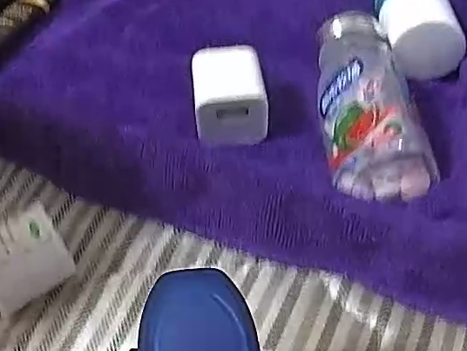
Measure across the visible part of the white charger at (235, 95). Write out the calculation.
Actual size ≈ 2.7 cm
Edge pixels: (193, 99), (267, 93)
Apparent size = √((267 − 193)² + (99 − 93)²) = 74 px
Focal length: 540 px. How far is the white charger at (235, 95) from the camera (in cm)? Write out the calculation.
Distance = focal length × actual size ÷ apparent size = 540 × 2.7 ÷ 74 = 19.7 cm
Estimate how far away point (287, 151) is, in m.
0.208
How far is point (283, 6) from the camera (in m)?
0.259
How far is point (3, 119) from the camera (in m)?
0.196
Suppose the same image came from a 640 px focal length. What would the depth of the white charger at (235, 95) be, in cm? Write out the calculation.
Distance = focal length × actual size ÷ apparent size = 640 × 2.7 ÷ 74 = 23.4 cm
